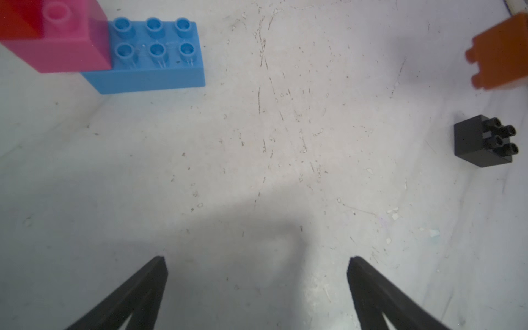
Prompt: What is the depth gap between the gripper fingertips and the pink brick at (74, 45), along the approach direction only, in cm? Use a full sentence.
Response: To be level with the pink brick at (74, 45), the gripper must still advance 3.3 centimetres.

Prompt: How far does the pink brick at (74, 45) sit to either side of the jaws, in cm? Use a full sentence.
Response: Taken left-right from the claw, the pink brick at (74, 45) is located 8.2 centimetres left.

Prompt: Along the approach axis only, how far from the fingertips to the long light-blue studded plastic brick at (154, 48), in cm? Use a full sentence.
Response: The along-axis distance from the fingertips to the long light-blue studded plastic brick at (154, 48) works out to 5.9 centimetres.

Prompt: Looking at this frame, should the TCP go left to align with the long light-blue studded plastic brick at (154, 48)?
Response: Yep

Prompt: How much should the hand move up or down, in its own frame, to line up with the long light-blue studded plastic brick at (154, 48), in cm? Use a full sentence.
Response: In the eye-in-hand camera, the up/down gap between the gripper's aim and the long light-blue studded plastic brick at (154, 48) is 9.5 centimetres up.

